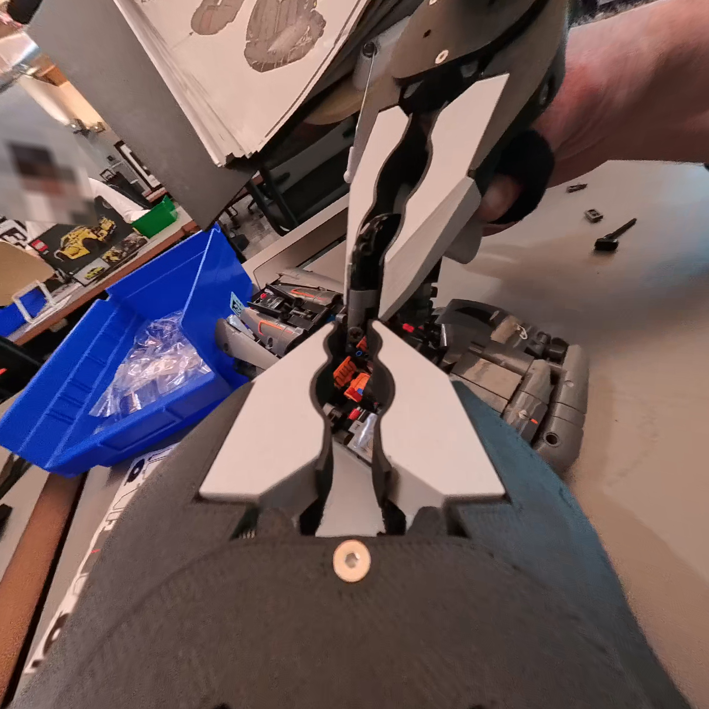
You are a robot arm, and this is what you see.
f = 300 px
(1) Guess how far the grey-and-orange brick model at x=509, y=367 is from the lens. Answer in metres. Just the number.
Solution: 0.160
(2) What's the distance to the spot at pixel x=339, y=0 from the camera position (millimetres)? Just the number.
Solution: 214
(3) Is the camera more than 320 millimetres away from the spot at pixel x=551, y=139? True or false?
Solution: False.
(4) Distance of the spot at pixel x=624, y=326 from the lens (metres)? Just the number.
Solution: 0.195
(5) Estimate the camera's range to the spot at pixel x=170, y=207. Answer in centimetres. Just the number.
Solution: 166.7
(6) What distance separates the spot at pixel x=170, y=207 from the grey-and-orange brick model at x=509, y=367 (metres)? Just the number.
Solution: 2.050
